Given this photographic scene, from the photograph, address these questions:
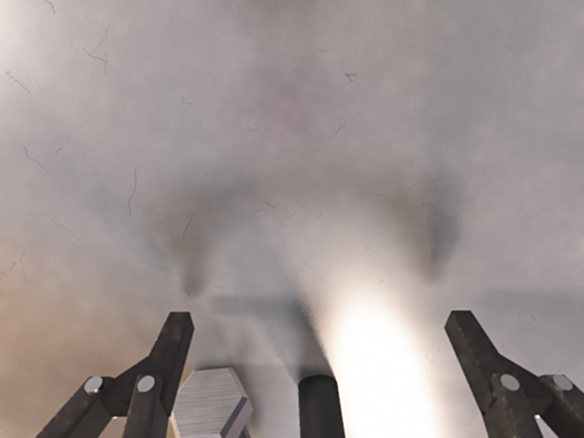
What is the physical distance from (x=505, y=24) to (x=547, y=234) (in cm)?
7.4

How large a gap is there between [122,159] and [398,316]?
11.7cm

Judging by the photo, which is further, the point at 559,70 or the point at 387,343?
the point at 387,343

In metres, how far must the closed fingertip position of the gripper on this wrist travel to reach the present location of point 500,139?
0.082

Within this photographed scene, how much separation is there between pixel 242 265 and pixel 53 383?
12.2 centimetres

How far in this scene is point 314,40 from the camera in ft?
0.253

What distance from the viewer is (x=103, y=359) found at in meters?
0.149

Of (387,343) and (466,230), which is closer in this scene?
(466,230)

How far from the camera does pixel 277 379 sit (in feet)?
0.538

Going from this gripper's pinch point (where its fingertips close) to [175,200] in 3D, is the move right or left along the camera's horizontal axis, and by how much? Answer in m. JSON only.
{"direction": "left", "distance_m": 0.046}

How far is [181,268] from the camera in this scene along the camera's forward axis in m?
0.118

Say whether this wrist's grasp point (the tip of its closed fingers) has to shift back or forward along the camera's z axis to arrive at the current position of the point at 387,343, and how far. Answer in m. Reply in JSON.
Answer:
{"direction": "forward", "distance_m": 0.027}

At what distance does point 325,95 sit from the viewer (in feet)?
0.277

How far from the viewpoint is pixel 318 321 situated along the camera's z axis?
0.138 metres

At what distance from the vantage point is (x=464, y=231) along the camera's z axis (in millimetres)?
112

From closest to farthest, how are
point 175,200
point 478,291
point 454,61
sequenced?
point 454,61 → point 175,200 → point 478,291

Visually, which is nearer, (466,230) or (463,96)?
(463,96)

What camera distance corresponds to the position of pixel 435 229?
111 millimetres

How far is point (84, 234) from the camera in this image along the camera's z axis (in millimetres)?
108

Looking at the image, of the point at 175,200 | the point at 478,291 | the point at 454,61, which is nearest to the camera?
the point at 454,61

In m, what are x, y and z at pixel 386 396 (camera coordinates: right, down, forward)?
(0.050, 0.095, 0.178)

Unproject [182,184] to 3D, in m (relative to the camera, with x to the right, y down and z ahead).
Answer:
(-0.032, -0.010, 0.098)

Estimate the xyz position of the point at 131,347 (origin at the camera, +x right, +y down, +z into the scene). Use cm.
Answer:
(-6.9, 5.6, 14.5)

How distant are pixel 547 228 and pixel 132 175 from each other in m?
0.134

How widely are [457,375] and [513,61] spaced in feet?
0.487

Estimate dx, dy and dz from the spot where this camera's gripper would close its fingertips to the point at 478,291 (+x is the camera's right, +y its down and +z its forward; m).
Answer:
(0.063, -0.009, 0.008)

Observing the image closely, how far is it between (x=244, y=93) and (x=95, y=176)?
0.164ft
